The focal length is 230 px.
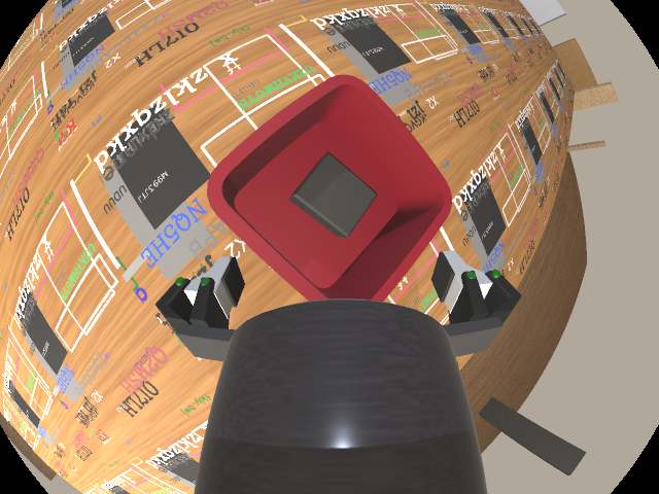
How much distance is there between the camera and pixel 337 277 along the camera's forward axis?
14.5 centimetres

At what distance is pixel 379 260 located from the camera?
123 mm

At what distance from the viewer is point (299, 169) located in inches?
5.24

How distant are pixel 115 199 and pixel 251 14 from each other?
172 millimetres

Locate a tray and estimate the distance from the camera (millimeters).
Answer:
(366, 152), 136 millimeters

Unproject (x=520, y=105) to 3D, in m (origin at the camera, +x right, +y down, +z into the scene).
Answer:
(0.284, -0.210, 0.217)

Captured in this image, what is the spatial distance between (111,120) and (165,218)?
90 mm

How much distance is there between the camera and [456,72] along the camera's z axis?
173 millimetres

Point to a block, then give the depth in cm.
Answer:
[334,196], 12.0 cm

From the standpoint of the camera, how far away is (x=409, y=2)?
0.15 meters

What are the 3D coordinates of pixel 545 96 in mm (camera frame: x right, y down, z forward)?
(453, -316, 260)

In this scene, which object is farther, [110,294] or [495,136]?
[495,136]

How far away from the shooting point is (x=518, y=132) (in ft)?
0.69

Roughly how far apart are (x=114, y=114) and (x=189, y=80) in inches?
2.38

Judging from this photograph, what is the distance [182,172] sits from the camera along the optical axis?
0.12 meters

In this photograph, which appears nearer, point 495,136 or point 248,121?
point 248,121

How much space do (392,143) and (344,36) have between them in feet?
0.40

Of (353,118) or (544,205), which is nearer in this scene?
(353,118)

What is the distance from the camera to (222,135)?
120 mm
